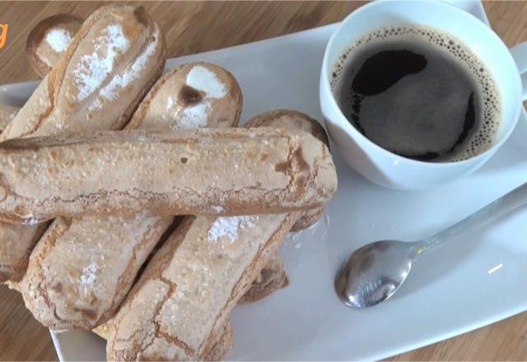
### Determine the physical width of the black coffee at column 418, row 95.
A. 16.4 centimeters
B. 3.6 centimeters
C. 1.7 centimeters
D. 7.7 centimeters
D

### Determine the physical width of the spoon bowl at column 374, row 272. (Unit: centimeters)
2.5 centimeters.

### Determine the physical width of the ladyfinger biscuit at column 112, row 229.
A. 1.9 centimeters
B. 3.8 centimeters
B

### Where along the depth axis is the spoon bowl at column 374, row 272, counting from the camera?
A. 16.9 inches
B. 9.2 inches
A

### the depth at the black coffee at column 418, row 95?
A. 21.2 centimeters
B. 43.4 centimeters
B

